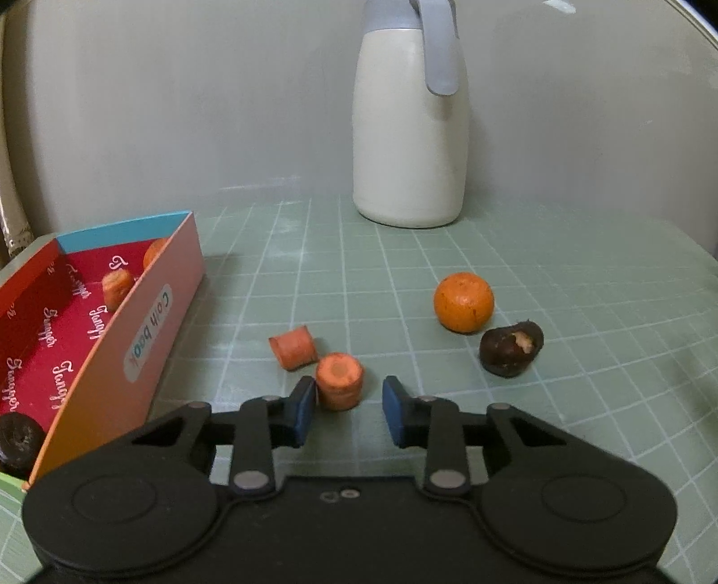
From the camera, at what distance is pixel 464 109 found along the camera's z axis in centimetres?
28.6

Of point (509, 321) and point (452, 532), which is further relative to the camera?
point (509, 321)

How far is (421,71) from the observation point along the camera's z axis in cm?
24.1

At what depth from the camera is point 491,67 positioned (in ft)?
1.173

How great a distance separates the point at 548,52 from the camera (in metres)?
0.332

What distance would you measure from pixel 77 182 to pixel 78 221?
0.078 meters

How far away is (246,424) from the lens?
8.3cm

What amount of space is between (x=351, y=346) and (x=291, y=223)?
0.211 metres

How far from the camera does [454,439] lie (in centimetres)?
7.6

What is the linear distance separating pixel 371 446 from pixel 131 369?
0.409 ft

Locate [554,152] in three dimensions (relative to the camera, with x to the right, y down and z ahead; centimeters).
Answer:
(32.4, -24.2, 42.4)

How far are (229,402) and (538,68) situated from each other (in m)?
0.564

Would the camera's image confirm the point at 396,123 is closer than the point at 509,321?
No

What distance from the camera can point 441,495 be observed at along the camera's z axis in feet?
0.182

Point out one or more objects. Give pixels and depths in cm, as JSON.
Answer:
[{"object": "green gridded tabletop", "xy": [561, 404], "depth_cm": 15.4}, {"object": "upright carrot chunk", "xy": [339, 381], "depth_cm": 14.9}]

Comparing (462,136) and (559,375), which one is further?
(462,136)

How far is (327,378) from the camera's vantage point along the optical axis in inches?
5.92

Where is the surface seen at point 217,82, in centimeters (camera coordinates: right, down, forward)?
(-18.7, -30.7, 36.3)
